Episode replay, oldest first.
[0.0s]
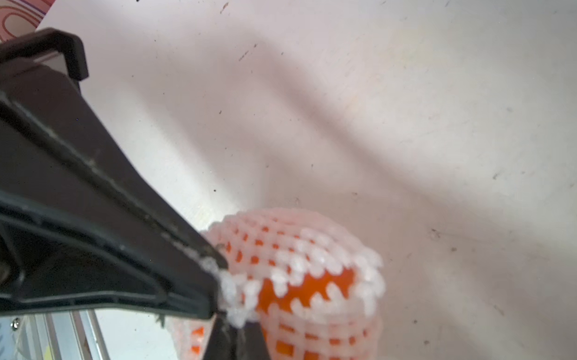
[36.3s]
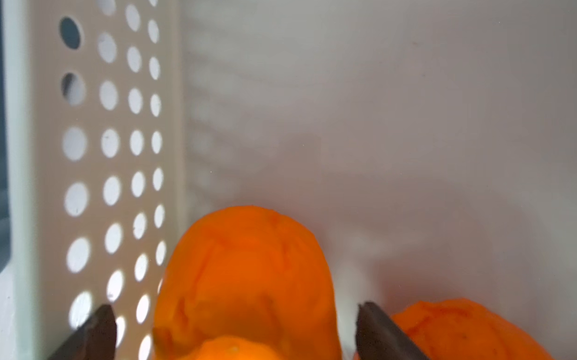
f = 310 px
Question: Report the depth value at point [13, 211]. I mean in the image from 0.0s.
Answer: 2.8 inches

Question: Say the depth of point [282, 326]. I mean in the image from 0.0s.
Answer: 3.8 inches

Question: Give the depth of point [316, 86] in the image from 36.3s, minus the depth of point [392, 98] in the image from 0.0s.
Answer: -1.6 inches

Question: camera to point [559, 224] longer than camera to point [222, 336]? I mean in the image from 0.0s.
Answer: Yep

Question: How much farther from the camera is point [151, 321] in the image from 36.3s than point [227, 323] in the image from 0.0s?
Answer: 1.4 inches

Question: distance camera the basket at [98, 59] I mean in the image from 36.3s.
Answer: 3.6 inches

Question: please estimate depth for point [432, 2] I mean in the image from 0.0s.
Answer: 7.1 inches

